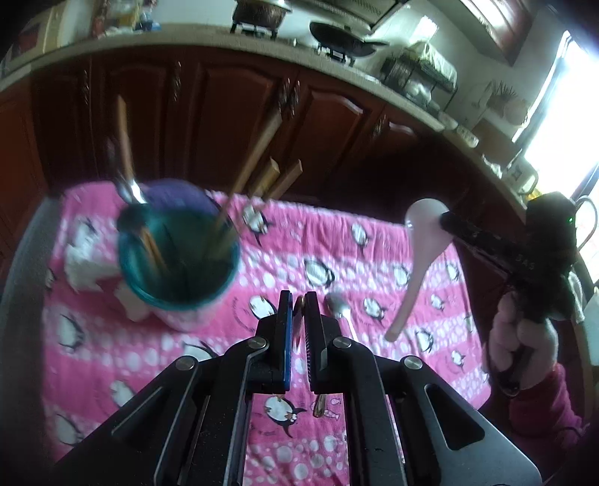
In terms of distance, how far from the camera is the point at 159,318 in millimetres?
240

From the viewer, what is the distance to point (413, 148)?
3.341 feet

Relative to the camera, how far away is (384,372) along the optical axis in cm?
6.9

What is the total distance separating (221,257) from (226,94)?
739 millimetres

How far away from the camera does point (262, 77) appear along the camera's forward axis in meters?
0.656

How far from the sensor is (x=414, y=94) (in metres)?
1.051

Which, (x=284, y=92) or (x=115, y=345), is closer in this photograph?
(x=115, y=345)

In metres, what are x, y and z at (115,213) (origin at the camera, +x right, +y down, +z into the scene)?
(-0.269, -0.046, 0.263)

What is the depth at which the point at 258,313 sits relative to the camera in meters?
0.304

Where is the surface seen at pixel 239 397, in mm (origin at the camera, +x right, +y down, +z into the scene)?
(-16, 42, 52)

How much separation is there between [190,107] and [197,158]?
24.1 cm

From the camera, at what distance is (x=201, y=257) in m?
0.231

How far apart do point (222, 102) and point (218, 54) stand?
0.197 meters

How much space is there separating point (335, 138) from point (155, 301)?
37.98 inches

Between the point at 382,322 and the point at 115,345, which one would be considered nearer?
the point at 115,345

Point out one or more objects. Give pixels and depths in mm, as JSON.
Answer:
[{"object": "metal spoon", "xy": [339, 307], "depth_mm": 349}, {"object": "teal cup", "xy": [180, 258], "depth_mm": 229}, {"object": "pink penguin cloth", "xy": [374, 239], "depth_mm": 432}, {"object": "white ceramic spoon", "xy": [423, 239], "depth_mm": 194}]

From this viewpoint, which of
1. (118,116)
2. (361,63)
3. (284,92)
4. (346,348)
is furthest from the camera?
(361,63)

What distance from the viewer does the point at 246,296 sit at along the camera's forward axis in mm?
314
